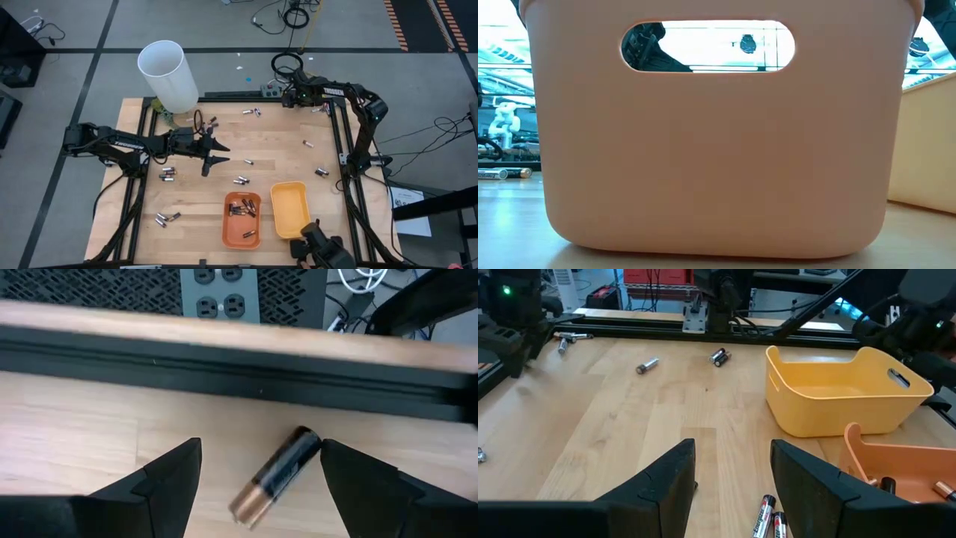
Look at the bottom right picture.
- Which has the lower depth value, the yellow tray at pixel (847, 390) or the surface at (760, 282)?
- the yellow tray at pixel (847, 390)
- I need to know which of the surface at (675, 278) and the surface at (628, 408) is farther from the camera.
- the surface at (675, 278)
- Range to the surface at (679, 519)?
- 7.6 cm
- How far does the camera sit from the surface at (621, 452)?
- 31.3 cm
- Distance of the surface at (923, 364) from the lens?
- 38.5 cm
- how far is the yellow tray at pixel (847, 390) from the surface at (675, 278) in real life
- 218.5 cm
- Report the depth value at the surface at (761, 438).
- 35.0 cm
